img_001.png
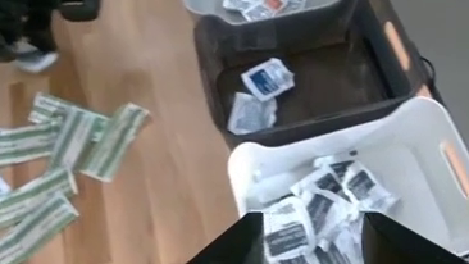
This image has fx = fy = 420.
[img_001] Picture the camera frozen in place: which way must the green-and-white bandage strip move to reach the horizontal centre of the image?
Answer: Right
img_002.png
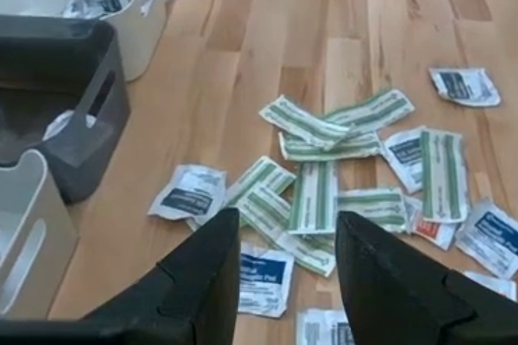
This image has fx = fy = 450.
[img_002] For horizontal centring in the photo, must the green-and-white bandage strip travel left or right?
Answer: Left
